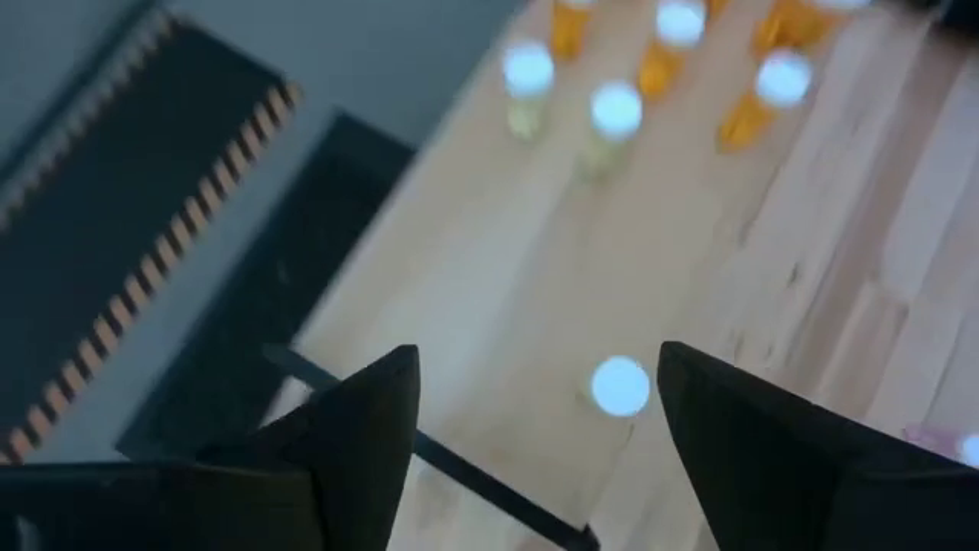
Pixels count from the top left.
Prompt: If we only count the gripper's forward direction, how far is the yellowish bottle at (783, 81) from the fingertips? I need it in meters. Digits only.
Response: 0.186

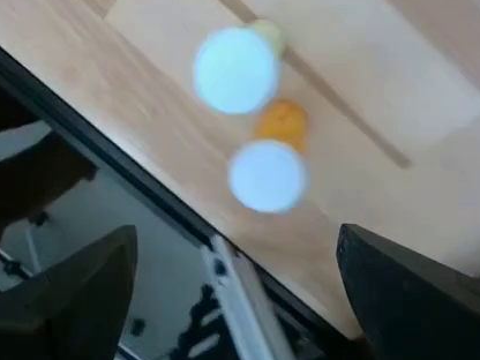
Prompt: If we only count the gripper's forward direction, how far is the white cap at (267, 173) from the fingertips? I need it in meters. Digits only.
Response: 0.021

